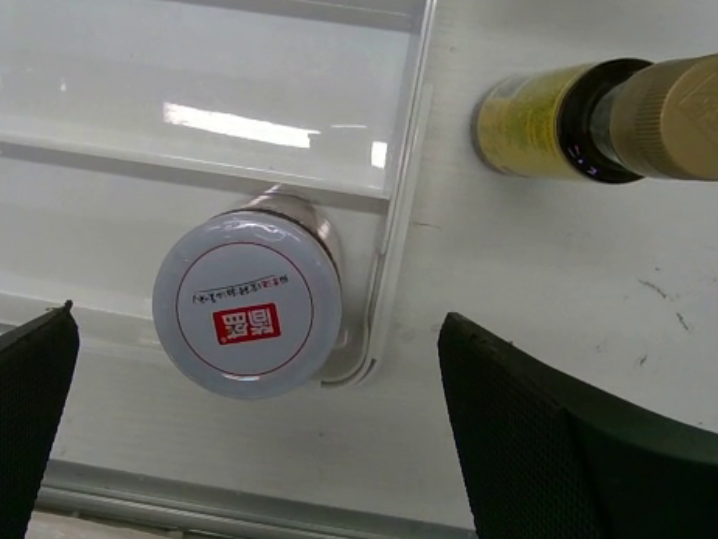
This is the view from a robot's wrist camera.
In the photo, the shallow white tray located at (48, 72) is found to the left of the gripper.
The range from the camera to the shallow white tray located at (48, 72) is 28.3 cm.
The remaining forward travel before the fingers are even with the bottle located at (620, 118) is 4.0 cm.
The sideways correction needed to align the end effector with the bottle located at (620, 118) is 9.0 cm right.
